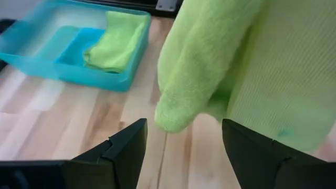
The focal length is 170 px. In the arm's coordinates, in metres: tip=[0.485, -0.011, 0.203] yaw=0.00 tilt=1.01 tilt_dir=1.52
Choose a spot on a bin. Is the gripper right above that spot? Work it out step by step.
Bin: pixel (31, 50)
Going straight down, the gripper lands at: (168, 183)
Gap right in the picture ≈ -0.300 m
Gap up in the picture ≈ 0.251 m
Picture right, in the arm's axes = (cos(yaw), sin(yaw)) = (cos(0.00), sin(0.00)) = (1.000, 0.000)
Picture up, in the arm's axes = (-sin(yaw), cos(yaw)) = (0.000, 1.000)
Move = gap right · picture right + gap up · picture up = -0.300 · (1.000, 0.000) + 0.251 · (0.000, 1.000) = (-0.300, 0.251) m
Target = tip + move = (0.485, -0.011) + (-0.300, 0.251) = (0.185, 0.240) m
Length of the move = √((-0.300)² + 0.251²) = 0.391 m
Lined up (within 0.02 m)? 0.391 ≥ 0.02, so no
